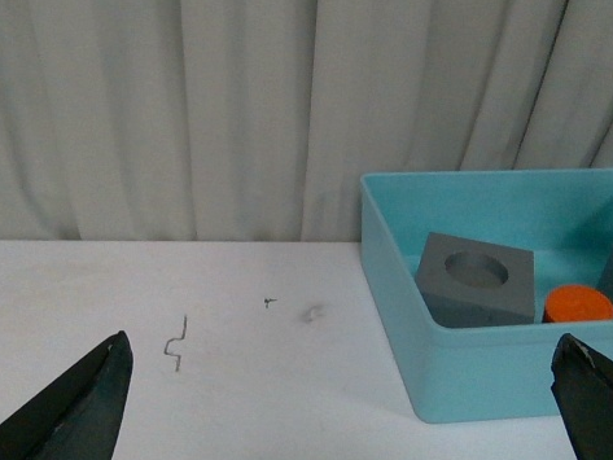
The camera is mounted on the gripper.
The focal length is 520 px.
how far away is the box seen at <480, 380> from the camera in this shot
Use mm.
Estimated at 365 mm.
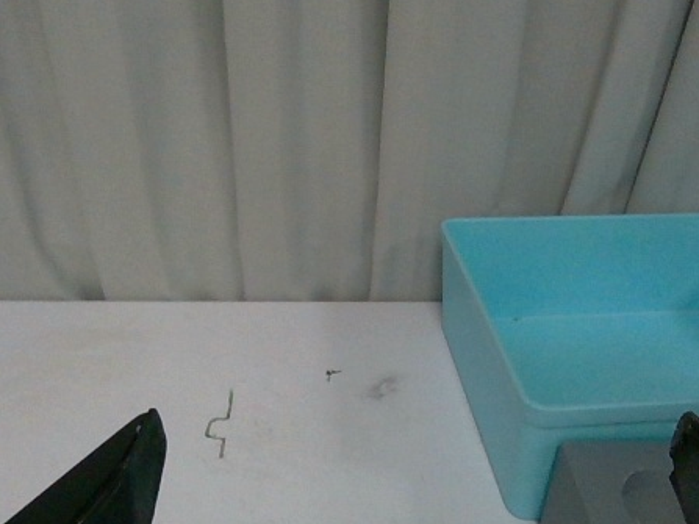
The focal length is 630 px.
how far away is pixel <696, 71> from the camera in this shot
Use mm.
Estimated at 487 mm.
